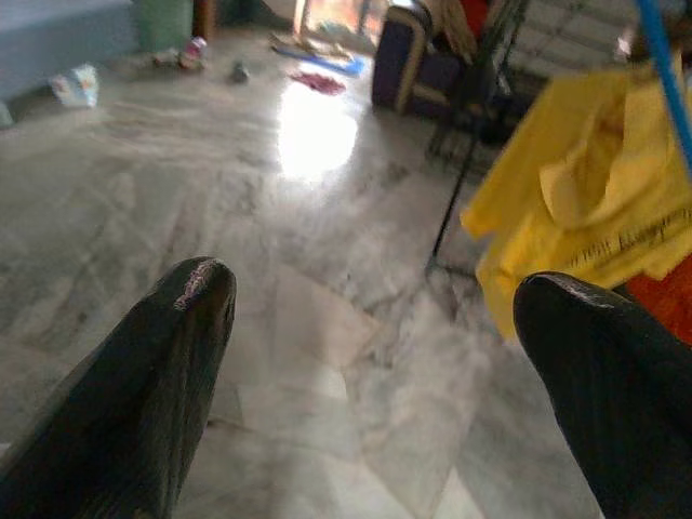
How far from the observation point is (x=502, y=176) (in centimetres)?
100.0

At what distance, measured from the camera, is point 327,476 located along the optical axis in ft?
2.755

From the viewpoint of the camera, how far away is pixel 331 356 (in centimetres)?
104.2

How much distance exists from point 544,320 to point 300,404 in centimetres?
90.3

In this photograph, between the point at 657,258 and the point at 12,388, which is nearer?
the point at 657,258

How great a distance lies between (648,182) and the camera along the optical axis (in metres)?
0.650

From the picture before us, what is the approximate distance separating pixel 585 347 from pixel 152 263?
3.837ft

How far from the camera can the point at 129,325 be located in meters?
0.068

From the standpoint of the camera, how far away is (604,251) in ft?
2.301

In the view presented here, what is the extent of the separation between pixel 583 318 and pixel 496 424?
105.7 centimetres

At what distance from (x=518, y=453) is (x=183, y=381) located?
1.071 m

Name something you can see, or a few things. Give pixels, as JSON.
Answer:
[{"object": "dark sofa", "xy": [416, 65]}]

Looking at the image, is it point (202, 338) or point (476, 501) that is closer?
point (202, 338)

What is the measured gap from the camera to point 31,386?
2.727 ft

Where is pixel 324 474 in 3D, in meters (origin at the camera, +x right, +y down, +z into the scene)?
(-0.050, 0.411, 0.842)

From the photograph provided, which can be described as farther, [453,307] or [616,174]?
[453,307]

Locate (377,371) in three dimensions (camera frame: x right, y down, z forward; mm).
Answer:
(64, 265, 1045)

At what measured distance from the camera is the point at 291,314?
110.8cm
